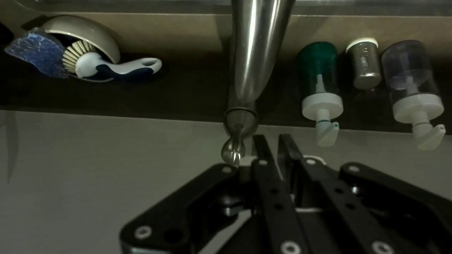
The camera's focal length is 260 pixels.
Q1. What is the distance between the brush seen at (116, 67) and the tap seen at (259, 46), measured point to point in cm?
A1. about 33.3cm

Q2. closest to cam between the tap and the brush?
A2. the tap

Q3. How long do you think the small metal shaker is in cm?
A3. about 8.1cm

